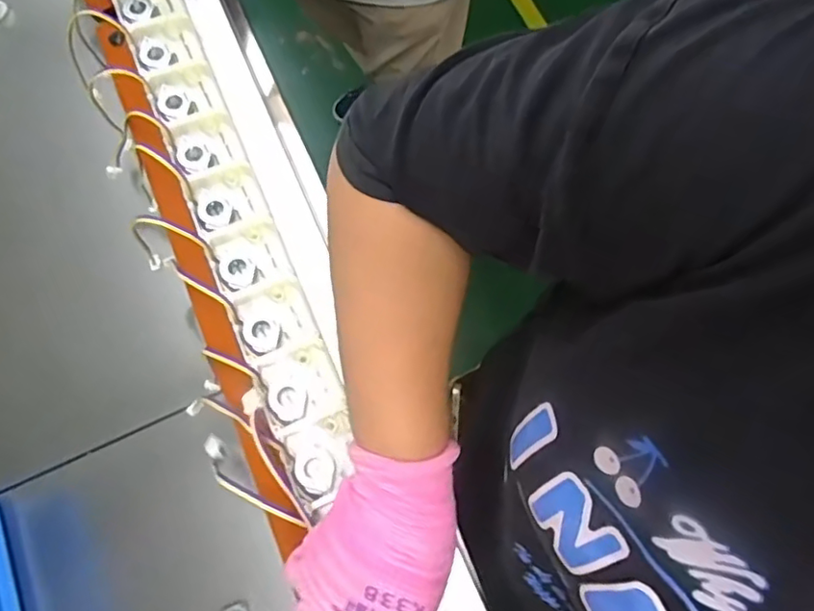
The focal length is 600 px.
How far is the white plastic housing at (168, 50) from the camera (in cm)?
49.8
